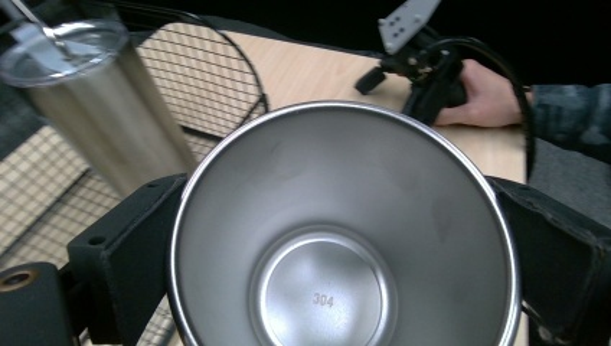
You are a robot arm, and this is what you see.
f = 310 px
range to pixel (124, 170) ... 264 mm
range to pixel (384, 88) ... 448 mm
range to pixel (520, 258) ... 77 mm
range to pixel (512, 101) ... 362 mm
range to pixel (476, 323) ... 81 mm
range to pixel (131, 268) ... 66 mm
